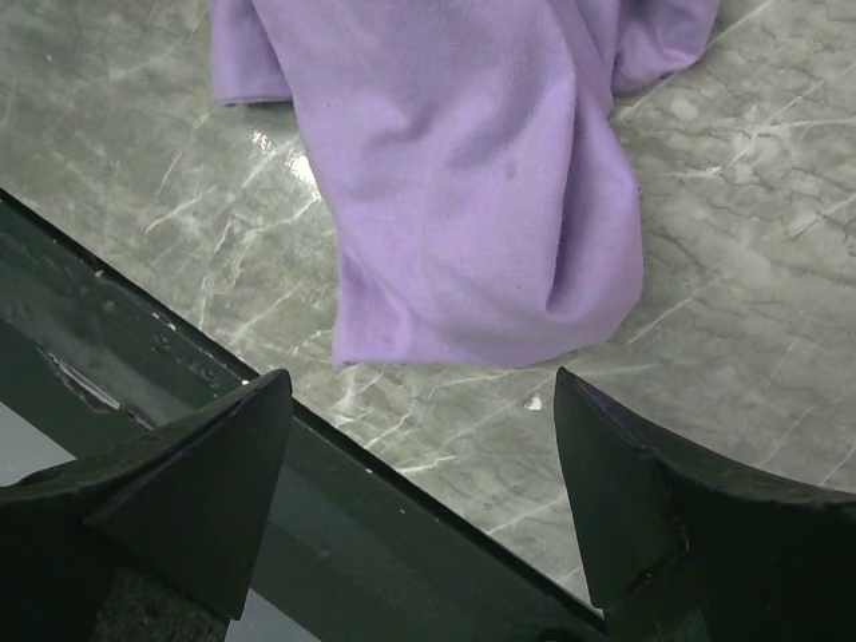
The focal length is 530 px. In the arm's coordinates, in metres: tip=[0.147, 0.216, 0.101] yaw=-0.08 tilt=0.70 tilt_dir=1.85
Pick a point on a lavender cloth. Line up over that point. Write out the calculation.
Lavender cloth: pixel (474, 173)
Where the gripper would land: (462, 341)
Offset right in the image ~ 0.006 m
Offset up in the image ~ 0.059 m
Image right, in the arm's axes = (cos(yaw), sin(yaw)) = (cos(-0.08), sin(-0.08)) = (0.997, -0.080)
Image up, in the arm's axes = (-sin(yaw), cos(yaw)) = (0.080, 0.997)
Move = offset right * image right + offset up * image up = 0.006 * (0.997, -0.080) + 0.059 * (0.080, 0.997) = (0.011, 0.058) m
Target = tip + move = (0.147, 0.216) + (0.011, 0.058) = (0.158, 0.274) m
Length of the move = sqrt(0.011**2 + 0.058**2) = 0.059 m
Already lined up (within 0.02 m)? 0.059 >= 0.02, so no
